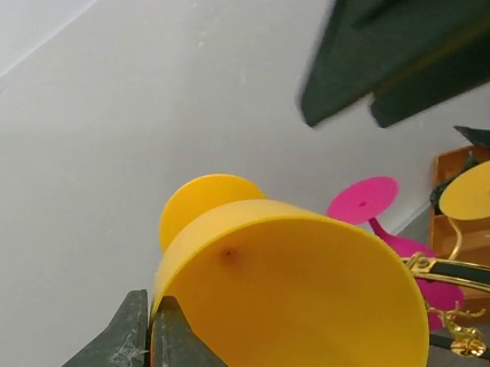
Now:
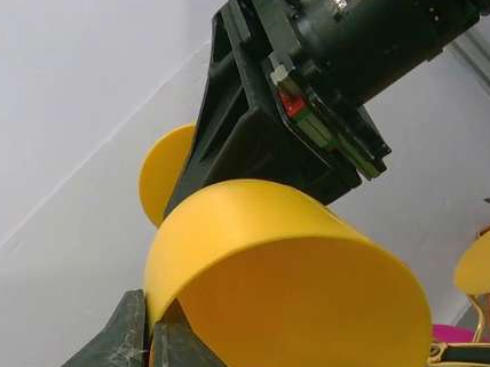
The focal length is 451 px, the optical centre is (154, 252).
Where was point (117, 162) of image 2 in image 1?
[118, 19]
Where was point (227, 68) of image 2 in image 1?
moved
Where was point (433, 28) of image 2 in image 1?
moved
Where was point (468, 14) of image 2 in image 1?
moved
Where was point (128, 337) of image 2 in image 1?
on the gripper
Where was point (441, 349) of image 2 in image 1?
[430, 263]
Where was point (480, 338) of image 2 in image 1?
[456, 258]
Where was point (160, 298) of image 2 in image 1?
moved
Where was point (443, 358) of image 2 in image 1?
[431, 270]
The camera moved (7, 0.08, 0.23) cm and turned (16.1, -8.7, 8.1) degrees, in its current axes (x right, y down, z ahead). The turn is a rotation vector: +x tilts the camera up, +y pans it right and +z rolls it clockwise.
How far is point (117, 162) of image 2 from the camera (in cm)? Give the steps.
In image 1: (118, 19)
Lens distortion: small
Without the rotation = (118, 19) rotated by (-16.1, 8.7, -8.1) degrees = (166, 165)
Parallax in x = 166 − 117 = 49 px
Pixels from centre = 166 − 154 = 12 px
Depth = (focal length × move right − pixels from centre × move ahead) / parallax = (451 × 7 − 12 × 0.23) / 49 = (3157 − 2.76) / 49 = 3154.24 / 49 = 64.4 cm
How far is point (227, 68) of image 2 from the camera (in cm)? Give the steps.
In image 1: it moved, so can't triangulate
Estimated depth ≈ 22.0 cm
